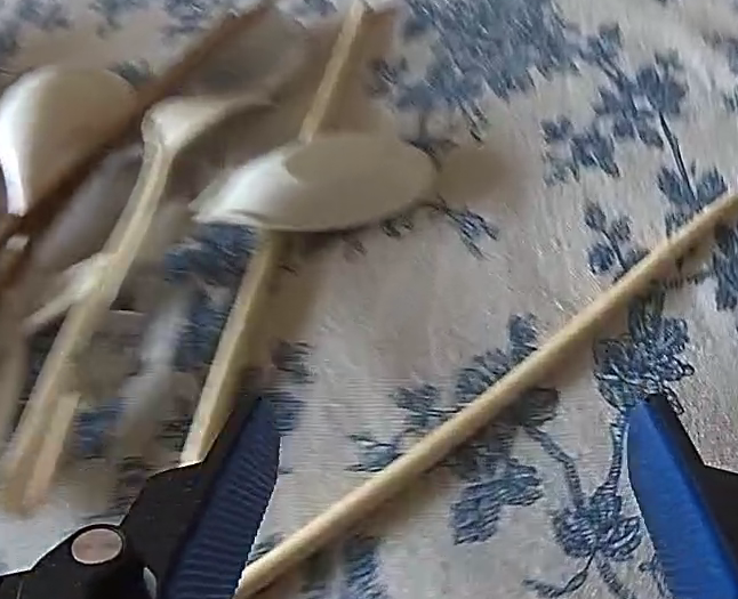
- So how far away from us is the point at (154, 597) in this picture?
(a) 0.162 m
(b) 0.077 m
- b
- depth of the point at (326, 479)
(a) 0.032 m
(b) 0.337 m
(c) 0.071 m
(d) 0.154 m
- d
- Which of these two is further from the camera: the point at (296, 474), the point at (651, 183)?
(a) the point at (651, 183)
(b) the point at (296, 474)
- a
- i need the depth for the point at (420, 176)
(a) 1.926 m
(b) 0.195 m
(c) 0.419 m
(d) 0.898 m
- b
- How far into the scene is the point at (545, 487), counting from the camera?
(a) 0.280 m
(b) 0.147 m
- b
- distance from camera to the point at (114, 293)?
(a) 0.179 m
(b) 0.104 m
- a
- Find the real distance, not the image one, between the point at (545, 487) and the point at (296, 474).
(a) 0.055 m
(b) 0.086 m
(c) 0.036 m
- a
